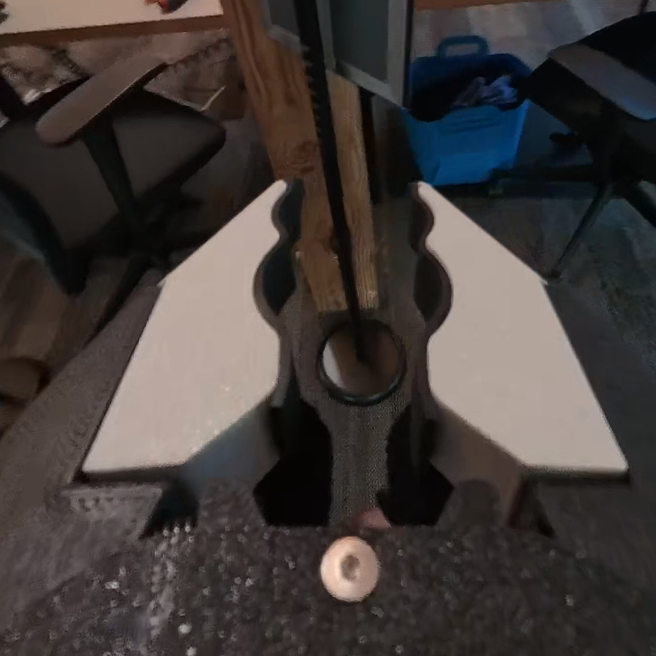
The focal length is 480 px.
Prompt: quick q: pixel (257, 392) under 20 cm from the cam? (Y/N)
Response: Y

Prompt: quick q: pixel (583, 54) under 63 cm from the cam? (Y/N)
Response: N

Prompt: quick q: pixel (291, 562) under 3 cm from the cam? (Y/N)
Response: N

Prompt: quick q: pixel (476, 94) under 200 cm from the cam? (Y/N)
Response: Y

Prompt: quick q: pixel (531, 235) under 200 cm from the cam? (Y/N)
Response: Y

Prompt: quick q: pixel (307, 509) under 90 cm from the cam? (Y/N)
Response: N

